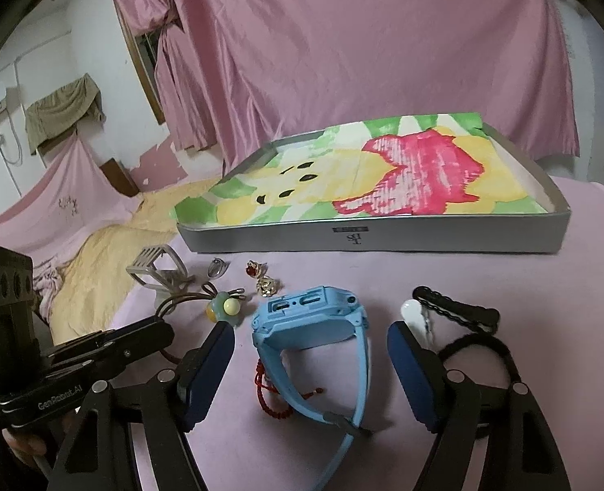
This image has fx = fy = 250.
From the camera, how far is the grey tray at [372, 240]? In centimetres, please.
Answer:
16.2 centimetres
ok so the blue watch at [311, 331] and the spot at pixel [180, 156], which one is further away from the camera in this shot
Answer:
the spot at pixel [180, 156]
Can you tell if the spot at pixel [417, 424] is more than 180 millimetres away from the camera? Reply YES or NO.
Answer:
NO
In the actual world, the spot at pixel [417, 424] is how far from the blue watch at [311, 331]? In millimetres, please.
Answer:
70 millimetres
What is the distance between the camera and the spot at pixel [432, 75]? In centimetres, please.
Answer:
65.1 centimetres
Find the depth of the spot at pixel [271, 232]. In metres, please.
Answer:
0.187 metres
